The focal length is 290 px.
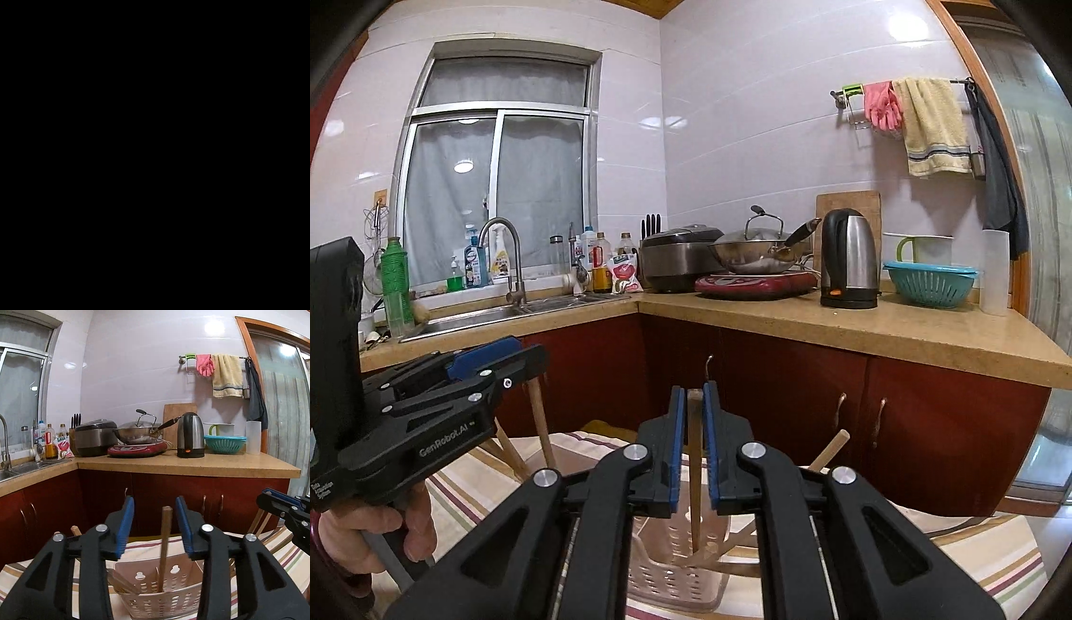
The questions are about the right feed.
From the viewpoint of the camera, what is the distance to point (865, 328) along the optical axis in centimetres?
44.0

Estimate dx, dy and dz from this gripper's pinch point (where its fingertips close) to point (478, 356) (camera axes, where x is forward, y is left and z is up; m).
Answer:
(0.024, 0.141, 0.014)

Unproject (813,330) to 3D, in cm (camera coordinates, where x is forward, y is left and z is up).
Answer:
(49.8, -21.8, -1.7)

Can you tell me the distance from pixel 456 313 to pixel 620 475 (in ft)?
4.379

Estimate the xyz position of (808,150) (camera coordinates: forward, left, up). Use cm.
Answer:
(94.7, -45.9, 67.4)

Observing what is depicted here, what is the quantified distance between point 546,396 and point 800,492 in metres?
0.855

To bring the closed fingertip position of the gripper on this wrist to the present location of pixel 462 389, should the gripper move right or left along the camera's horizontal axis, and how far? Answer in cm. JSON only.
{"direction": "left", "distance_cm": 10.6}

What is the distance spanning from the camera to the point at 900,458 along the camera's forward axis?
0.392 meters

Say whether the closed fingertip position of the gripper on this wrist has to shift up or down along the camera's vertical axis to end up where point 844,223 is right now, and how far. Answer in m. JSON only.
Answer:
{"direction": "up", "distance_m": 0.252}

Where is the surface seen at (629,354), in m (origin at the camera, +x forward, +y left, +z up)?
(0.953, 0.210, -0.110)

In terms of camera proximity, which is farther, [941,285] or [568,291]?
[568,291]

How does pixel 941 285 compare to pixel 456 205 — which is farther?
pixel 456 205

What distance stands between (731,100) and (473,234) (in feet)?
4.539

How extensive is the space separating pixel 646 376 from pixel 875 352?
0.765 metres

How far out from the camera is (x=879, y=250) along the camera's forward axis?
795 mm

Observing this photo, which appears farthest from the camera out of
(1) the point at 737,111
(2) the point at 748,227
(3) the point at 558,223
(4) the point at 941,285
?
(3) the point at 558,223

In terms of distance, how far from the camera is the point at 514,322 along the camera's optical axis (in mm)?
689

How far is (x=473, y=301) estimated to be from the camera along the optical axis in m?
1.023

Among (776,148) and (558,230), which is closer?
(776,148)

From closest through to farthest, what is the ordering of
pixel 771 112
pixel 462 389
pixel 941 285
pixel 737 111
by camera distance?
pixel 462 389 → pixel 941 285 → pixel 771 112 → pixel 737 111

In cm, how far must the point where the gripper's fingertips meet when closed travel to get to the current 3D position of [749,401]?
55.9

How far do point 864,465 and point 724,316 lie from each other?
44.8 centimetres

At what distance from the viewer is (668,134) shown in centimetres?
153.8

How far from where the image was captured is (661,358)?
0.923m

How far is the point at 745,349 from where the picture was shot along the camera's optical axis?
63.9 centimetres

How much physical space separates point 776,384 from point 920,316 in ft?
1.177

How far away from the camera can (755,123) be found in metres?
1.093
